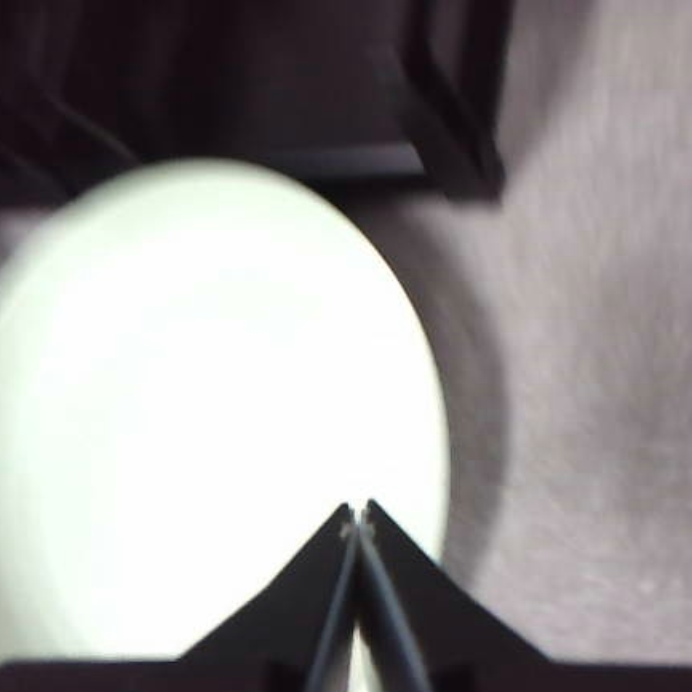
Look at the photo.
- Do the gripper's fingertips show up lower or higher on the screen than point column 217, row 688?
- higher
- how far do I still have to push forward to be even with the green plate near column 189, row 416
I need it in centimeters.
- 11.9 cm
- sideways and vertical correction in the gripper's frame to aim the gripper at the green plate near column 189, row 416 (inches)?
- left 2.4 in, down 1.3 in
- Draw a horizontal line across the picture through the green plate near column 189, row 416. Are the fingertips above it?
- no
